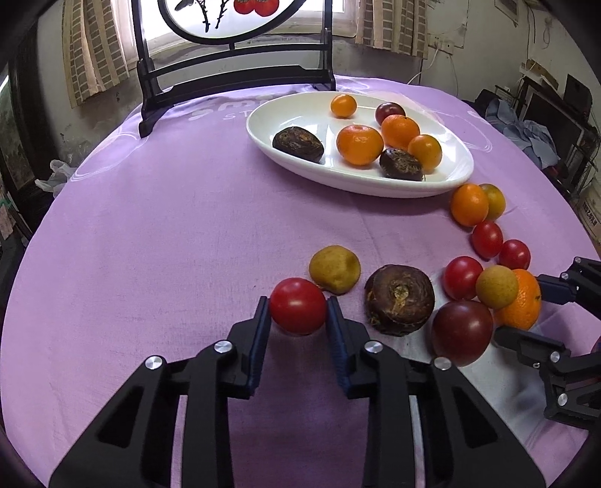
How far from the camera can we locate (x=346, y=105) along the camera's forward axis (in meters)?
0.267

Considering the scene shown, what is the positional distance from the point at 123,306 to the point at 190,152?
0.624ft

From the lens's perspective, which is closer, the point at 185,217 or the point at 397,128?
the point at 185,217

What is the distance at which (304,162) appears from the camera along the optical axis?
0.152 meters

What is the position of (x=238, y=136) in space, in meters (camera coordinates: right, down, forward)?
(-0.071, -0.134, 0.251)

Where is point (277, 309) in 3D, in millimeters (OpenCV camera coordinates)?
(-9, 30, 108)

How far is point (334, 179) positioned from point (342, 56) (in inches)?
40.08

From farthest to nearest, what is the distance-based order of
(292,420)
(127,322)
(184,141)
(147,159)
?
(184,141) > (147,159) > (127,322) > (292,420)

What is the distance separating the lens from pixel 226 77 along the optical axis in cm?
32.8

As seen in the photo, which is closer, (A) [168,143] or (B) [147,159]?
(B) [147,159]

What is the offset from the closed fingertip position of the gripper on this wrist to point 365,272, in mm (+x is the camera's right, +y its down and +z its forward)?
(43, -19, 11)

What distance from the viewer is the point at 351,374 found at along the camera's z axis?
70 mm

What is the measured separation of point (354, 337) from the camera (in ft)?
0.279

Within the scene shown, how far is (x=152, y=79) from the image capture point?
28.7 centimetres

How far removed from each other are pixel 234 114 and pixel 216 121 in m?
0.030

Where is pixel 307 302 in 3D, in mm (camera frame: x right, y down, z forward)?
(5, 26, 107)

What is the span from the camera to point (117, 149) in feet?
0.868

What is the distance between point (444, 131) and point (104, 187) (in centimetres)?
43.9

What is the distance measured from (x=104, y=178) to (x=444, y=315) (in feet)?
1.207

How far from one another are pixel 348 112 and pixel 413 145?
0.130 m

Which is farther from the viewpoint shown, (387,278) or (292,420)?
(387,278)

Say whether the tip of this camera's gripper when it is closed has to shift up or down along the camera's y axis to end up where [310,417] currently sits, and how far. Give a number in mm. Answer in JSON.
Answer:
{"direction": "down", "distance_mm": 49}

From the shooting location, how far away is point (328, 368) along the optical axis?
4.22 inches

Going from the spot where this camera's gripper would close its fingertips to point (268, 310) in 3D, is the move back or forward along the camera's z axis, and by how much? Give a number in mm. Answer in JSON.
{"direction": "back", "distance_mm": 21}

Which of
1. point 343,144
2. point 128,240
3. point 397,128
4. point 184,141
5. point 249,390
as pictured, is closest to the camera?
point 249,390

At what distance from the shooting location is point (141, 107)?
0.288 metres

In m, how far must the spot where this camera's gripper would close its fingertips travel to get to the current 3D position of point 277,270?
0.027
